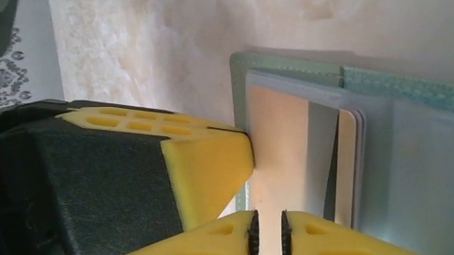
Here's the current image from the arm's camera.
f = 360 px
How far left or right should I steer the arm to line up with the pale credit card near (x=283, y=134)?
0.5 centimeters right.
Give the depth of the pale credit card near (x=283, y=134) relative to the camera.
12.4 centimeters.
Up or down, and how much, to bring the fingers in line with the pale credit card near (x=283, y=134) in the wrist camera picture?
0.6 centimeters up.
